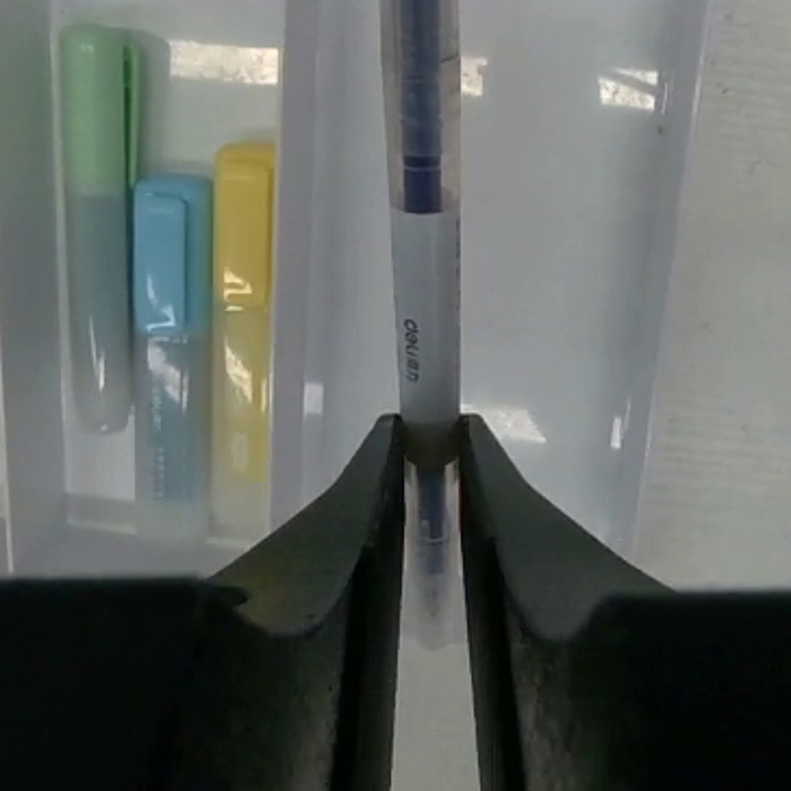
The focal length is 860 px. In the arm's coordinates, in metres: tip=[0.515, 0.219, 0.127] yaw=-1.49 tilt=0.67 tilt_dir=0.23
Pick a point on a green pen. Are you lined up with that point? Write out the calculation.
Green pen: at (98, 57)
Where the gripper would land if lowered straight down: (433, 407)
Offset right in the image ≈ -0.101 m
Offset up in the image ≈ 0.065 m
Image right, in the arm's axes = (cos(yaw), sin(yaw)) = (cos(-1.49), sin(-1.49)) = (0.081, -0.997)
Image up, in the arm's axes = (-sin(yaw), cos(yaw)) = (0.997, 0.081)
Move = offset right × image right + offset up × image up = -0.101 × (0.081, -0.997) + 0.065 × (0.997, 0.081) = (0.057, 0.106) m
New position = tip + move = (0.515, 0.219) + (0.057, 0.106) = (0.572, 0.325) m
Length of the move = √(0.057² + 0.106²) = 0.120 m
Lined up (within 0.02 m)? 0.120 ≥ 0.02, so no
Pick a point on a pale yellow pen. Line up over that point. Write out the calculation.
Pale yellow pen: at (242, 209)
Where the gripper would land if lowered straight down: (433, 407)
Offset right in the image ≈ -0.063 m
Offset up in the image ≈ 0.024 m
Image right, in the arm's axes = (cos(yaw), sin(yaw)) = (cos(-1.49), sin(-1.49)) = (0.081, -0.997)
Image up, in the arm's axes = (-sin(yaw), cos(yaw)) = (0.997, 0.081)
Move = offset right × image right + offset up × image up = -0.063 × (0.081, -0.997) + 0.024 × (0.997, 0.081) = (0.019, 0.065) m
New position = tip + move = (0.515, 0.219) + (0.019, 0.065) = (0.534, 0.284) m
Length of the move = √(0.019² + 0.065²) = 0.068 m
Lined up to begin with (within 0.02 m)? 0.068 ≥ 0.02, so no
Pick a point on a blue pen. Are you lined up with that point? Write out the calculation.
Blue pen: at (170, 292)
Where the gripper would land if lowered straight down: (433, 407)
Offset right in the image ≈ -0.086 m
Offset up in the image ≈ 0.001 m
Image right, in the arm's axes = (cos(yaw), sin(yaw)) = (cos(-1.49), sin(-1.49)) = (0.081, -0.997)
Image up, in the arm's axes = (-sin(yaw), cos(yaw)) = (0.997, 0.081)
Move = offset right × image right + offset up × image up = -0.086 × (0.081, -0.997) + 0.001 × (0.997, 0.081) = (-0.006, 0.086) m
New position = tip + move = (0.515, 0.219) + (-0.006, 0.086) = (0.509, 0.305) m
Length of the move = √((-0.006)² + 0.086²) = 0.086 m
Lined up (within 0.02 m)? 0.086 ≥ 0.02, so no
